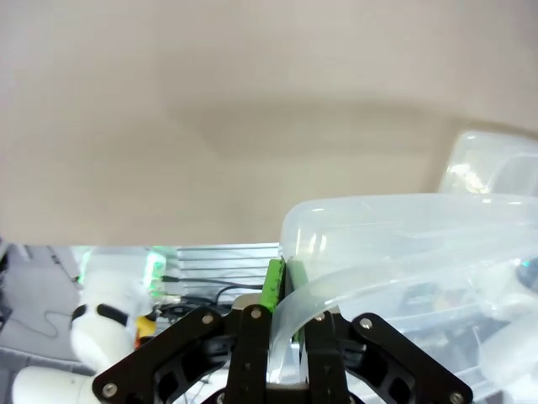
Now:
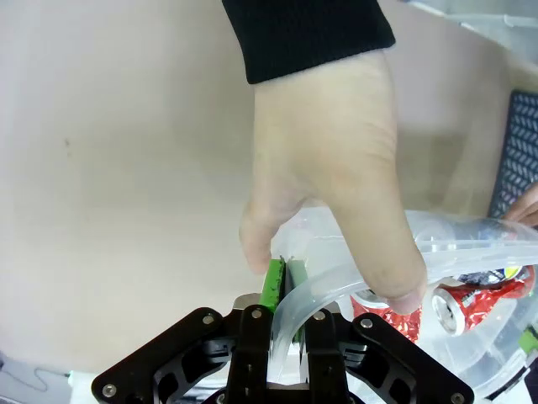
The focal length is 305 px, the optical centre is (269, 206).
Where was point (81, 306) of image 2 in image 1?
[120, 113]
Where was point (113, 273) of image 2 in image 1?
[180, 48]
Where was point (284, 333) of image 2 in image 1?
moved
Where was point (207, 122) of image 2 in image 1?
out of view
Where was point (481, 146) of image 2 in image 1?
out of view
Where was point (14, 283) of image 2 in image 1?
[32, 95]
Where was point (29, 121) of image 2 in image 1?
out of view
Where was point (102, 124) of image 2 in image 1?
out of view
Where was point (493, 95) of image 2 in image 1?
out of view
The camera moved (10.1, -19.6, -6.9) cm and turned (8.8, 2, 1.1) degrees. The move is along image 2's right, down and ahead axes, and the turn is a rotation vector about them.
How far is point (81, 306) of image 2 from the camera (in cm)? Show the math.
In image 1: (120, 113)
Lens distortion: too large to triangulate
Depth by eye: about 36.6 cm
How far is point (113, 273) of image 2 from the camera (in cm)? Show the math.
In image 1: (180, 48)
Lens distortion: too large to triangulate
Depth by eye: about 34.9 cm
